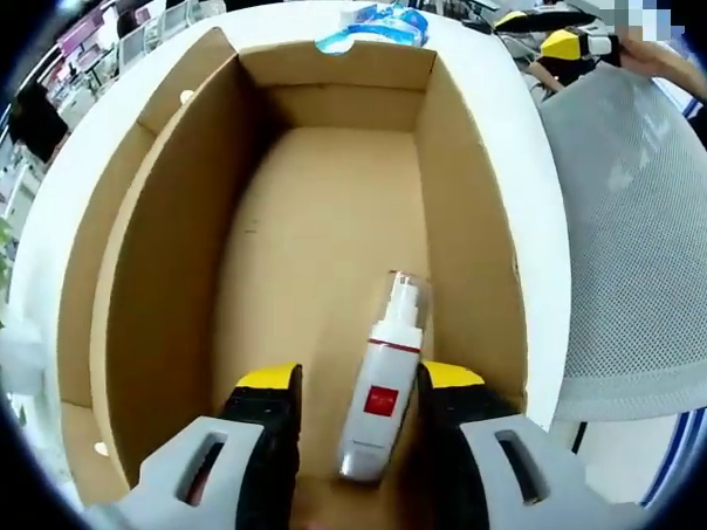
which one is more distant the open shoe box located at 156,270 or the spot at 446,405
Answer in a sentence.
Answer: I'd go with the open shoe box located at 156,270.
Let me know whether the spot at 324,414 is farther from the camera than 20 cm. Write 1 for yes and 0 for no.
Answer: 0
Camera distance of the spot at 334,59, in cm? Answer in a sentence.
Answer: The spot at 334,59 sits about 13.3 cm away.
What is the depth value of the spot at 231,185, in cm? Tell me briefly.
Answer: Depth: 16.9 cm.
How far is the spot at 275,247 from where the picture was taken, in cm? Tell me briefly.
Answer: Roughly 16.5 cm.
